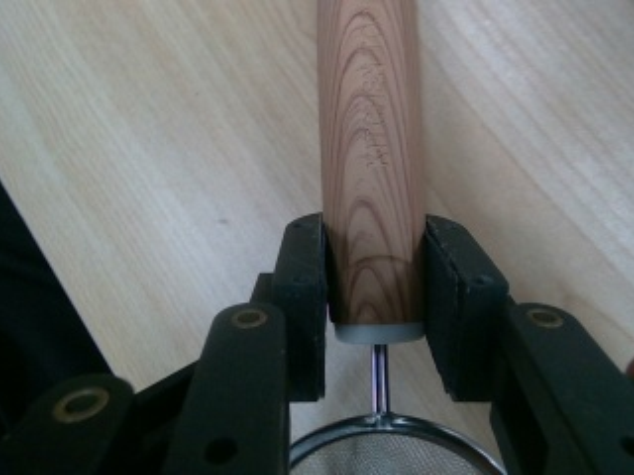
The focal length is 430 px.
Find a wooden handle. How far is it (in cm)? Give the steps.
Pixel: (371, 119)
Edge pixels: (324, 173), (421, 169)
Size in the image = sqrt((421 - 324)**2 + (173 - 169)**2) = 97 px
True size ~ 2.1 cm
Depth = focal length * true size / size in the image = 430 * 2.1 / 97 = 9.3 cm
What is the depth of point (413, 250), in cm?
9.1
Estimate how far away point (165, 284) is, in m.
0.13
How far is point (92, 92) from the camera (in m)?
0.14
